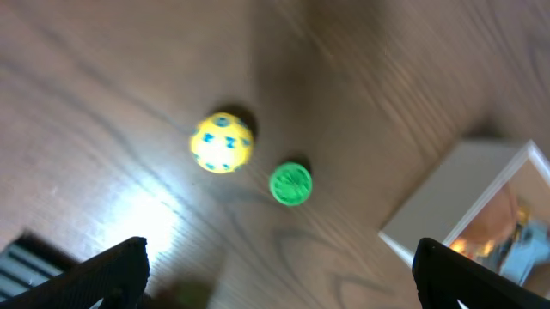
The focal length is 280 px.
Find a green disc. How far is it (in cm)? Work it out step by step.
Pixel: (290, 184)
Edge pixels: (276, 169), (306, 199)
Apparent size = sqrt((306 - 276)^2 + (199 - 169)^2) = 42 px
Real size ≈ 5.3 cm
Distance from the camera = focal length * real size / apparent size = 280 * 5.3 / 42 = 35.3 cm
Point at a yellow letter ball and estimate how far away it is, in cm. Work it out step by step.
Pixel: (222, 141)
Edge pixels: (200, 123), (243, 165)
Apparent size = sqrt((243 - 200)^2 + (165 - 123)^2) = 60 px
Real size ≈ 6.3 cm
Distance from the camera = focal length * real size / apparent size = 280 * 6.3 / 60 = 29.4 cm
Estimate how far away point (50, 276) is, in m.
0.305
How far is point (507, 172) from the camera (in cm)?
30.7
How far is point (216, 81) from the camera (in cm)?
33.6
